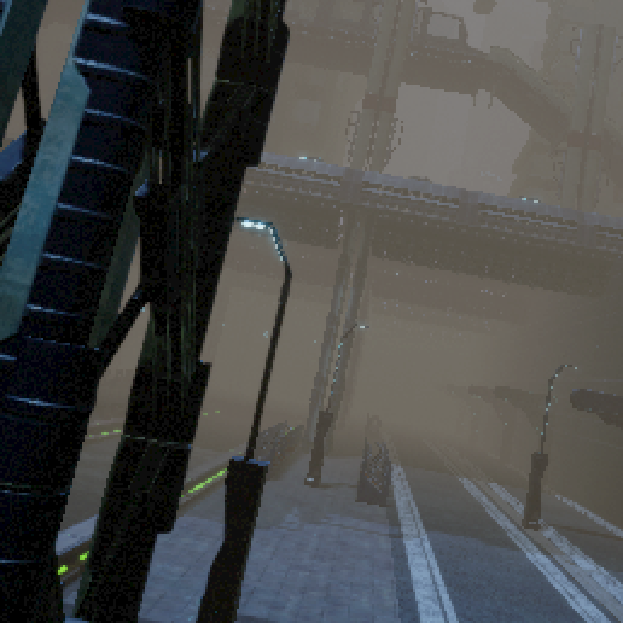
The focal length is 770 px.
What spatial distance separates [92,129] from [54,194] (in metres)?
0.37

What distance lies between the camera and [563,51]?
64522 millimetres

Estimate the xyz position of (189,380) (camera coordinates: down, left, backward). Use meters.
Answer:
(0.47, 0.92, -6.28)

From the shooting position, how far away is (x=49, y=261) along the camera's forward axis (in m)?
3.87

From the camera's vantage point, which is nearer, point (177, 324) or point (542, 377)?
point (177, 324)

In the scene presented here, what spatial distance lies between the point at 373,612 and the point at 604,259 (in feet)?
91.3

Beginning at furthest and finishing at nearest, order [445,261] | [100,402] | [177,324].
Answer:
[100,402] → [445,261] → [177,324]

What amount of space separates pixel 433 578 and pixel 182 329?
1364 centimetres

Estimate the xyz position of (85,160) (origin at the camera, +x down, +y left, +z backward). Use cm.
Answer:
(-78, 112, -390)

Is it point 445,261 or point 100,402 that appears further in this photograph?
point 100,402

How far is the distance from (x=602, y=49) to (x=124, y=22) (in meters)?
52.3

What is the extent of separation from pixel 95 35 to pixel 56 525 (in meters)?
2.39

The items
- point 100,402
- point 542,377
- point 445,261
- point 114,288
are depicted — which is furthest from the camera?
point 542,377

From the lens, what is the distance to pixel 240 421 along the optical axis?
6450cm

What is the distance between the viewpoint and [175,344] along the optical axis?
5988mm

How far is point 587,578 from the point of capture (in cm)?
2058

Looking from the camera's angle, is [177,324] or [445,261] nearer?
[177,324]

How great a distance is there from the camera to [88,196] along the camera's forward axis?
3893mm

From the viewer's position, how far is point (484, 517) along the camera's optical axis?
92.0ft

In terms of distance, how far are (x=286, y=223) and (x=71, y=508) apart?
1940 centimetres

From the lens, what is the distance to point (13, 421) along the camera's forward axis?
377cm

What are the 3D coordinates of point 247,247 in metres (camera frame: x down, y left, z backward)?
(-5.25, 4.73, -59.26)

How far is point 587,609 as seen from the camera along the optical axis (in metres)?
17.3
